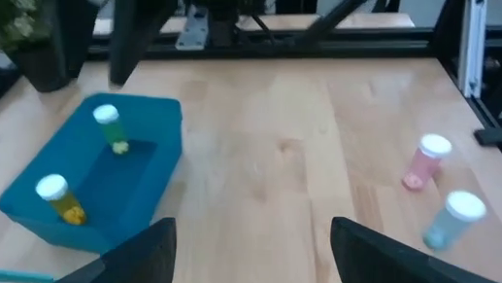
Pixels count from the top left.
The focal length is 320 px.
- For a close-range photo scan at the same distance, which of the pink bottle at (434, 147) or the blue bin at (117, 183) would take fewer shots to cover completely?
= the pink bottle
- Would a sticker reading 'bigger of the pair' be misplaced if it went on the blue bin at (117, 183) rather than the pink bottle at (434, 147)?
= no
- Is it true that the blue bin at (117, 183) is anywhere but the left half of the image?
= no
